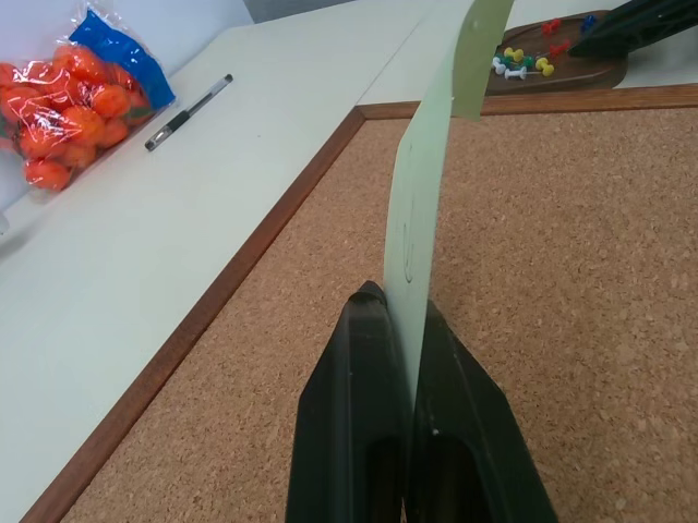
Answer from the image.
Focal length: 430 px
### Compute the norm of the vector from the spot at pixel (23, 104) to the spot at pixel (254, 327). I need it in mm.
443

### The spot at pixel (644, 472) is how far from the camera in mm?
119

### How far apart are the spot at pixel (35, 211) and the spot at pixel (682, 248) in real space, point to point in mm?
568

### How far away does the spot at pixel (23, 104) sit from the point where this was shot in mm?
461

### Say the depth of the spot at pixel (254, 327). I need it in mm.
213

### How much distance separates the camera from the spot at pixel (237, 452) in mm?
169

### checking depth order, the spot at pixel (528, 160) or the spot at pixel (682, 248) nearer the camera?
spot at pixel (682, 248)

